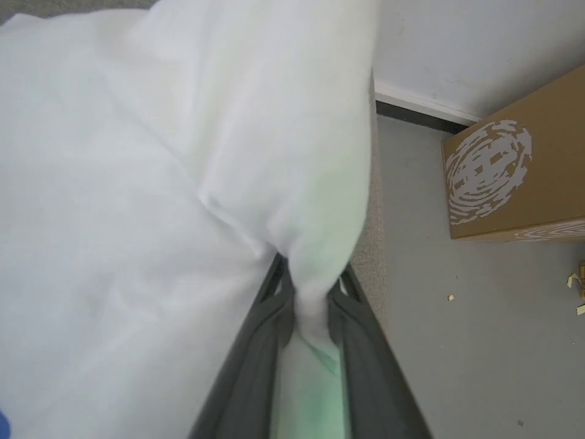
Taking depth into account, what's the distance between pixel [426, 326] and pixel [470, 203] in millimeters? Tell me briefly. approx 274 mm
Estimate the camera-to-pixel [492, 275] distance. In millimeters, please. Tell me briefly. It's roughly 673 mm from the lens.
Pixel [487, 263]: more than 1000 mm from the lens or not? No
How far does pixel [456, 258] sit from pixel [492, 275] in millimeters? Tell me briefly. I'd say 115 mm.
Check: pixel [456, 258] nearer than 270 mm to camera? No
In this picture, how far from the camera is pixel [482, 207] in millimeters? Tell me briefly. Around 588 mm.
